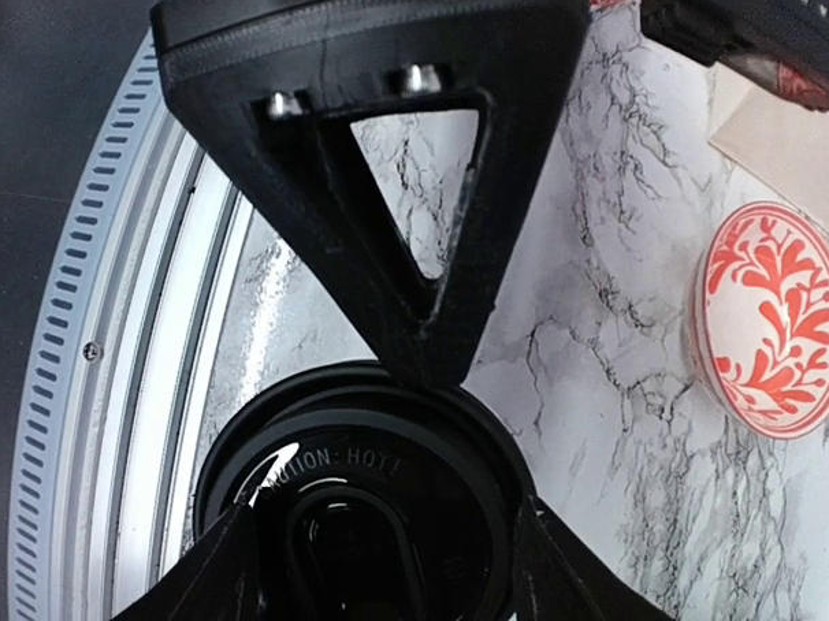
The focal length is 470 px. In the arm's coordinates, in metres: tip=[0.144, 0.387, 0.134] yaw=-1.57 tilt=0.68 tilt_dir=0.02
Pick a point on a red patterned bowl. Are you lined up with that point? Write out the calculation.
Red patterned bowl: at (758, 302)
Going straight down, the gripper lands at: (386, 528)
Error right in the image: about 0.210 m
Error up in the image: about 0.067 m
Image right, in the arm's axes = (cos(yaw), sin(yaw)) = (cos(-1.57), sin(-1.57)) = (0.001, -1.000)
Image up, in the arm's axes = (-sin(yaw), cos(yaw)) = (1.000, 0.001)
Move = error right * image right + error up * image up = 0.210 * (0.001, -1.000) + 0.067 * (1.000, 0.001) = (0.067, -0.210) m
Goal = tip + move = (0.144, 0.387) + (0.067, -0.210) = (0.211, 0.177) m
Length of the move = sqrt(0.067^2 + (-0.210)^2) = 0.220 m
Lined up (within 0.02 m)? 0.220 >= 0.02, so no
